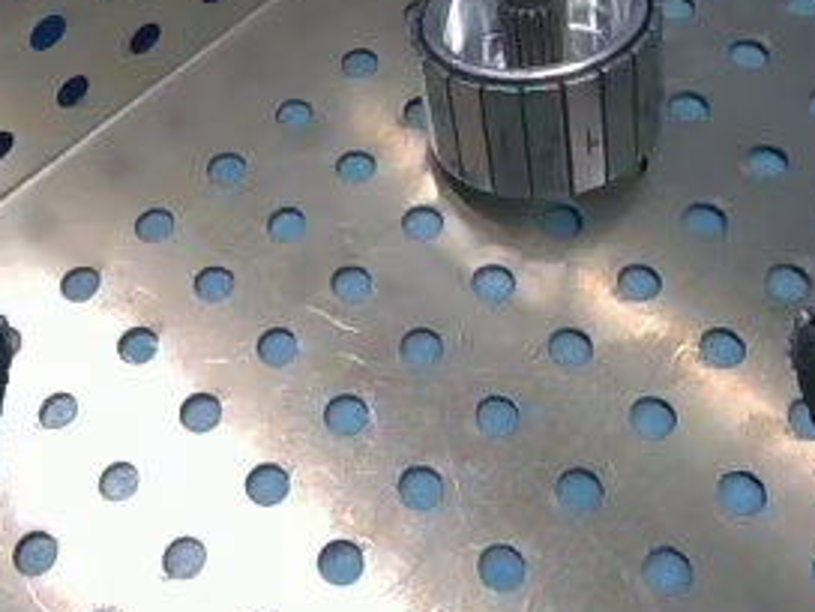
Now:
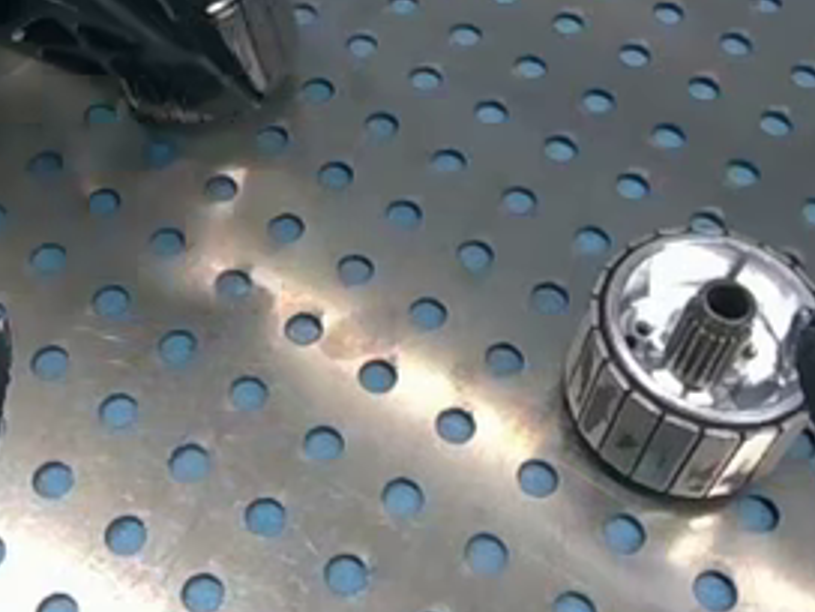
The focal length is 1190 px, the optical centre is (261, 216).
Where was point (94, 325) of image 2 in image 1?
[331, 310]
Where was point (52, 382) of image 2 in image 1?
[279, 370]
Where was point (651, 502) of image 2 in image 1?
out of view
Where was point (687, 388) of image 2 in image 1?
out of view
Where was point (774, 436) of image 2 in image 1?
out of view
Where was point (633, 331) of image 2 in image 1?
out of view
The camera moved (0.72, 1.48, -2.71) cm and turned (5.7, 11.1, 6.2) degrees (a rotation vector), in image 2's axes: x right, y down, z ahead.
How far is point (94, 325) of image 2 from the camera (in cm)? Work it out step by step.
Same point in image 1: (331, 310)
Lens distortion: small
Without the rotation = (331, 310) rotated by (-5.7, -11.1, -6.2) degrees = (116, 436)
Shift in y = 436 − 325 = 111 px
Pixels from centre = 436 − 216 = 220 px
Depth = (focal length × move down − pixels from centre × move ahead) ÷ shift = (1190 × 1.48 − 220 × (-2.71)) ÷ 111 = (1761.2 − (-596.2)) ÷ 111 = 2357.4 ÷ 111 = 21.2 cm
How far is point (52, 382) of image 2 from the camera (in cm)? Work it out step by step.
Same point in image 1: (279, 370)
Lens distortion: small
Without the rotation = (279, 370) rotated by (-5.7, -11.1, -6.2) degrees = (68, 505)
Shift in y = 505 − 382 = 123 px
Pixels from centre = 505 − 216 = 289 px
Depth = (focal length × move down − pixels from centre × move ahead) ÷ shift = (1190 × 1.48 − 289 × (-2.71)) ÷ 123 = (1761.2 − (-783.19)) ÷ 123 = 2544.39 ÷ 123 = 20.7 cm
